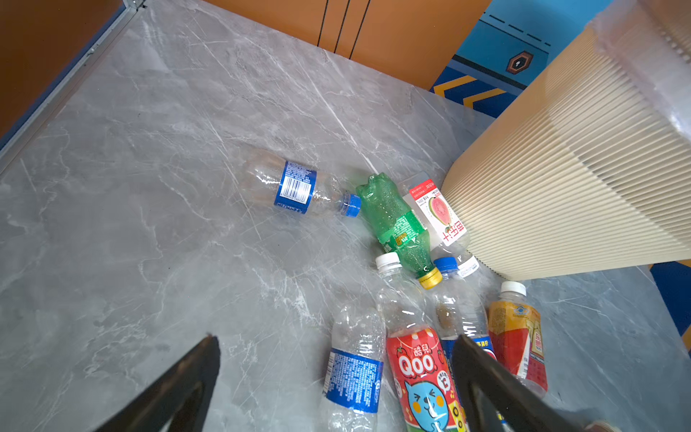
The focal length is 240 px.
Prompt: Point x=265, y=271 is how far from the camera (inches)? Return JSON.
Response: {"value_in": 11.8}

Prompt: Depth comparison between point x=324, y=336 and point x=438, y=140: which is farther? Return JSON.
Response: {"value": "point x=438, y=140"}

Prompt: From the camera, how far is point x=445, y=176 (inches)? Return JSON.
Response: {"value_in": 18.3}

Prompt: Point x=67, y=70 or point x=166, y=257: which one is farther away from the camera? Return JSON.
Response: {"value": "point x=67, y=70"}

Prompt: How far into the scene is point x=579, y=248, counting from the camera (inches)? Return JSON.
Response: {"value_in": 11.4}

